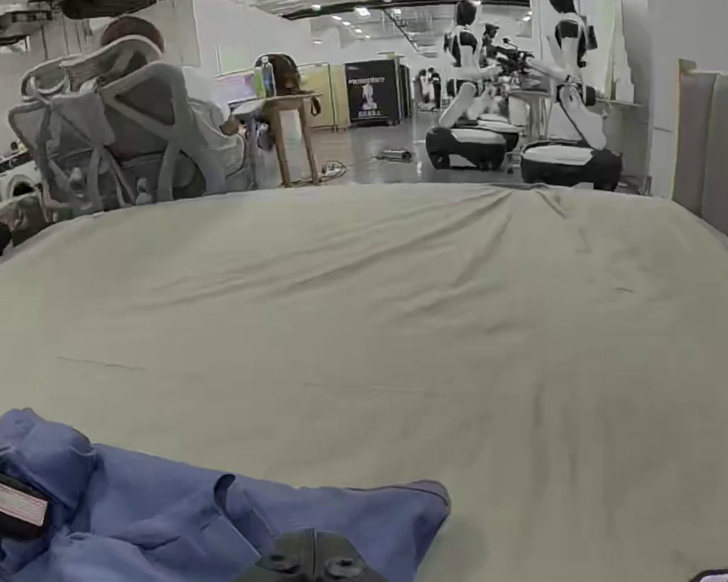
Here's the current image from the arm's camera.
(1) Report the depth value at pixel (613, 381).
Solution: 33.5 centimeters
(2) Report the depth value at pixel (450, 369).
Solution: 36.8 centimeters
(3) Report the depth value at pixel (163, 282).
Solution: 60.5 centimeters
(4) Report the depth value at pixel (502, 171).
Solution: 355.3 centimeters
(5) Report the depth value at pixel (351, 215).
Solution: 81.5 centimeters
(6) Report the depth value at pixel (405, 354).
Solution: 39.2 centimeters
